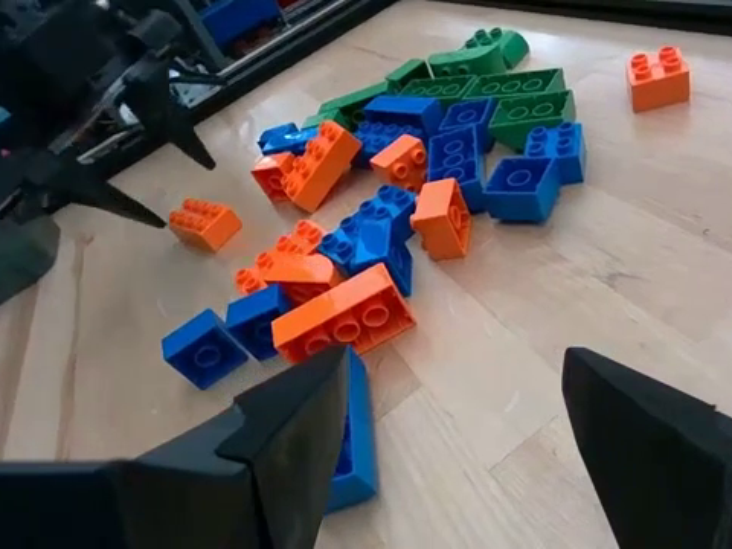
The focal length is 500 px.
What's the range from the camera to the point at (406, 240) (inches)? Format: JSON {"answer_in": 11.8}
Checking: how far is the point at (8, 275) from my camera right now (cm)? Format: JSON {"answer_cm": 49.8}
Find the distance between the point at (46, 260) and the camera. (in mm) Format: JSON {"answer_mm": 521}
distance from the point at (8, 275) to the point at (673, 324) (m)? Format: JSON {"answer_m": 0.554}
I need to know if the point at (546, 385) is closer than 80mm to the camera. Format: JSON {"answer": false}
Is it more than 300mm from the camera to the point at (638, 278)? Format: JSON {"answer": false}
